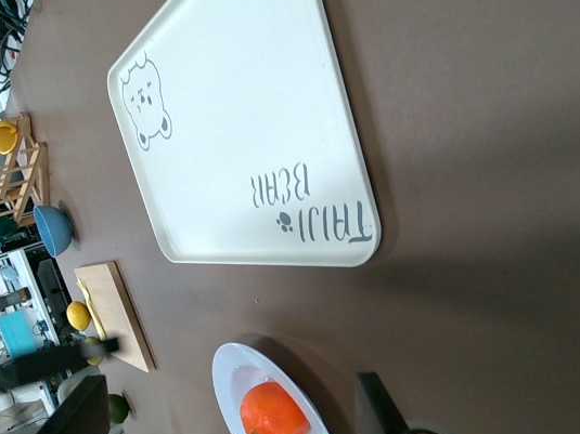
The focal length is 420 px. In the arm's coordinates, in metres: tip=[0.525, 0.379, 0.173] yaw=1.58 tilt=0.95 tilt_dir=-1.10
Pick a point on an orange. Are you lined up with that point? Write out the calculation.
Orange: at (275, 424)
Spot straight below the gripper: (454, 240)
Offset right in the picture ≈ -0.109 m
Offset up in the picture ≈ -0.241 m
Picture right, in the arm's axes = (cos(yaw), sin(yaw)) = (cos(1.58), sin(1.58)) = (-0.009, 1.000)
Picture up, in the arm's axes = (-sin(yaw), cos(yaw)) = (-1.000, -0.009)
Move = offset right × picture right + offset up × picture up = -0.109 × (-0.009, 1.000) + (-0.241) × (-1.000, -0.009) = (0.242, -0.107) m
New position = tip + move = (0.525, 0.379) + (0.242, -0.107) = (0.767, 0.272) m
Distance to move = √(0.242² + (-0.107)²) = 0.265 m
Lined up (within 0.02 m)? 0.265 ≥ 0.02, so no
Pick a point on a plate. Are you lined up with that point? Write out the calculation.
Plate: at (242, 368)
Spot straight below the gripper: (454, 240)
Offset right in the picture ≈ -0.190 m
Offset up in the picture ≈ -0.242 m
Picture right, in the arm's axes = (cos(yaw), sin(yaw)) = (cos(1.58), sin(1.58)) = (-0.009, 1.000)
Picture up, in the arm's axes = (-sin(yaw), cos(yaw)) = (-1.000, -0.009)
Move = offset right × picture right + offset up × picture up = -0.190 × (-0.009, 1.000) + (-0.242) × (-1.000, -0.009) = (0.244, -0.188) m
New position = tip + move = (0.525, 0.379) + (0.244, -0.188) = (0.769, 0.191) m
Distance to move = √(0.244² + (-0.188)²) = 0.308 m
Lined up (within 0.02 m)? 0.308 ≥ 0.02, so no
